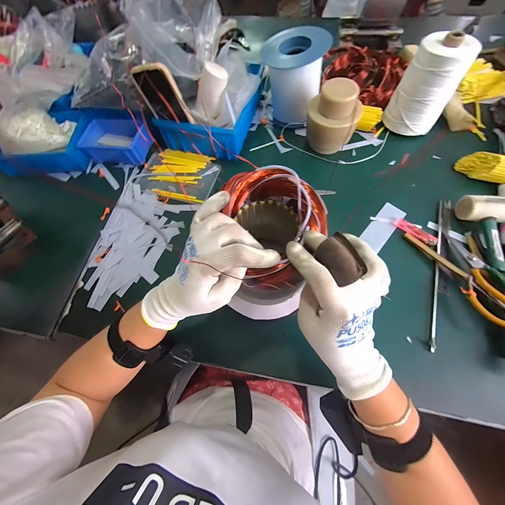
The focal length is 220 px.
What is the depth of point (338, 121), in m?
0.44
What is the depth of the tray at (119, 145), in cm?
53.1
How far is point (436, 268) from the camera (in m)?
0.40
